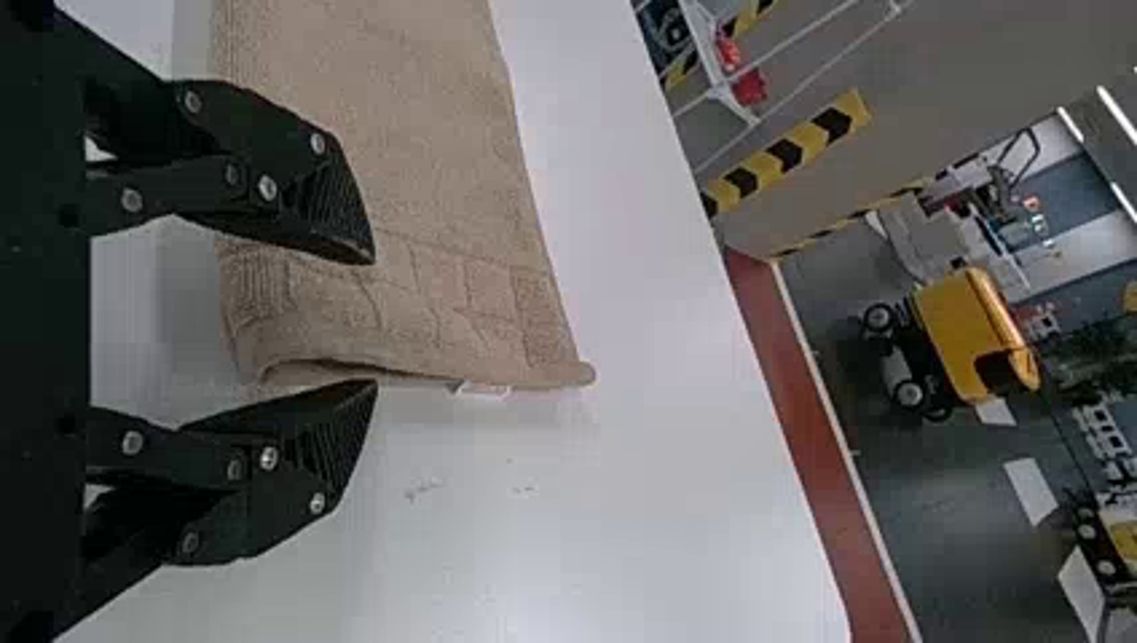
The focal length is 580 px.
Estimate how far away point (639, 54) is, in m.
0.588
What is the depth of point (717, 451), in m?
0.373
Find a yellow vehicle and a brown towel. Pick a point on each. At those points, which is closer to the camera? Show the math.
Yellow vehicle: pixel (953, 330), depth ~ 343.4 cm
Brown towel: pixel (384, 68), depth ~ 29.8 cm
Comparison: 29.8 < 343.4
Closer: brown towel
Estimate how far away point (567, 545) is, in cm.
25.6
